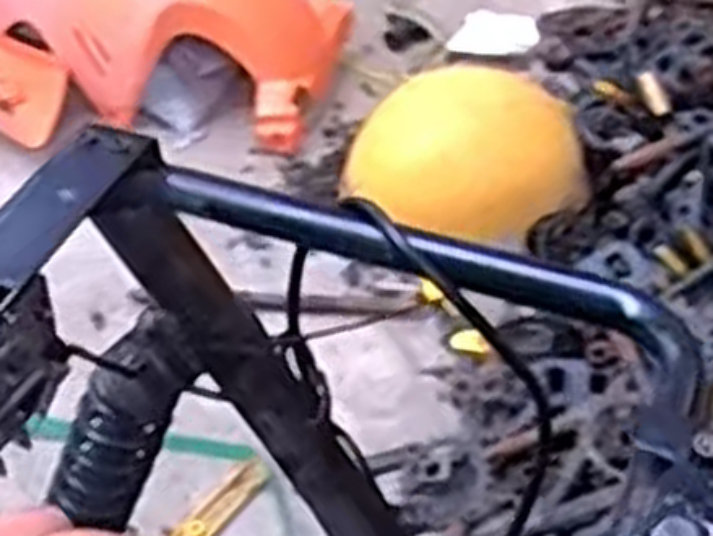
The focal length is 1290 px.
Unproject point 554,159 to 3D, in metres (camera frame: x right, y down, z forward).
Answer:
(0.212, -0.116, 1.399)

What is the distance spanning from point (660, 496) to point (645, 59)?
1.207 m

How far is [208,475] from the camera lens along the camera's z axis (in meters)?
1.229

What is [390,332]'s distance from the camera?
137.1cm

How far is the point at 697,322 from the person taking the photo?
123.9 centimetres

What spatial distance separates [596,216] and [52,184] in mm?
1026

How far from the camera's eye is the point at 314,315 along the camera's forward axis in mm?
1408

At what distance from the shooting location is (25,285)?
0.489 m

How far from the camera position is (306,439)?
0.618m

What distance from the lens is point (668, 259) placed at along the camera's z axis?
51.28 inches

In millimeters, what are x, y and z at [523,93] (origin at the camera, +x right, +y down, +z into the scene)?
(176, -184, 1377)

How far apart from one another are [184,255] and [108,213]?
0.129 ft

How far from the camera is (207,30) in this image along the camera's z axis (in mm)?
1519

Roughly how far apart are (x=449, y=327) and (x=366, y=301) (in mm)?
109

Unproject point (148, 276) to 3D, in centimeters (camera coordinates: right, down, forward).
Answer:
(-9.1, 0.4, 56.7)

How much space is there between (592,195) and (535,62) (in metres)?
0.309

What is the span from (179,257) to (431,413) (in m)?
0.753

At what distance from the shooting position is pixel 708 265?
1.255 m
